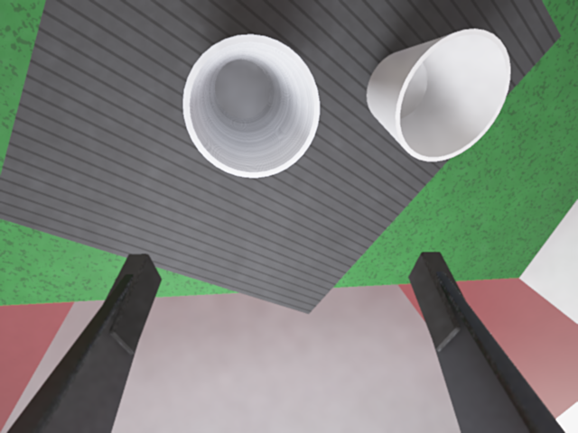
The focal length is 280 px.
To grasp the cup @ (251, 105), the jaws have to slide left.
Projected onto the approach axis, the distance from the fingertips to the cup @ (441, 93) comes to 0.189 m.
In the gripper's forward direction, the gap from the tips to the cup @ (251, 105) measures 0.173 m.
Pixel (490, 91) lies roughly 0.219 m from the fingertips.
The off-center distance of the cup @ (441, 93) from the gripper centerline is 0.143 m to the right.
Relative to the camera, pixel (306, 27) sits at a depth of 0.225 m.
